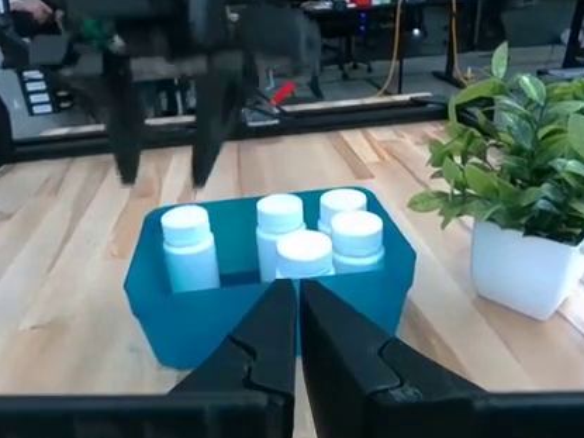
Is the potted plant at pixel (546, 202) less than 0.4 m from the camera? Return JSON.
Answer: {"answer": true}
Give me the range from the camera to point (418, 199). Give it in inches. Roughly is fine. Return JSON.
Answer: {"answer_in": 12}
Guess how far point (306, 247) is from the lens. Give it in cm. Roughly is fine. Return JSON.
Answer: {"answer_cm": 30}
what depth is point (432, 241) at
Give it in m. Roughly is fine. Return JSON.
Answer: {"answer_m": 0.44}
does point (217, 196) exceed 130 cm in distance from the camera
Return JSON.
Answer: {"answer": false}
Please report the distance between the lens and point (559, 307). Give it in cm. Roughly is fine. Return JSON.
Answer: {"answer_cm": 35}
